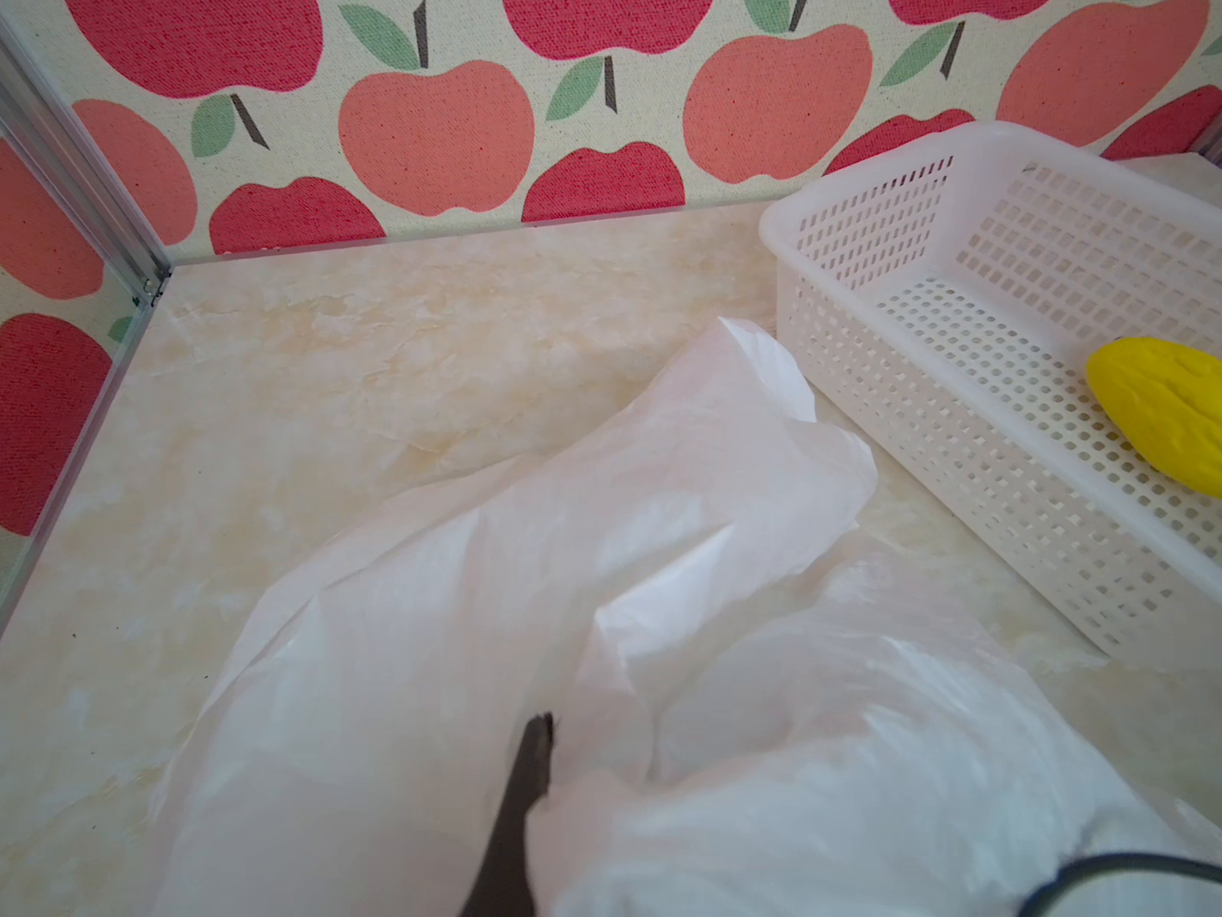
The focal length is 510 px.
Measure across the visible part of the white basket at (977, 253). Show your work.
True span: about 32.0 cm
Edge pixels: (1028, 130), (1028, 580)
Span in the image = 580 - 130 = 450 px
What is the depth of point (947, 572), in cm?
32.1
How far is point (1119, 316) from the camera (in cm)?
37.6
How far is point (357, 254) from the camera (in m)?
0.53
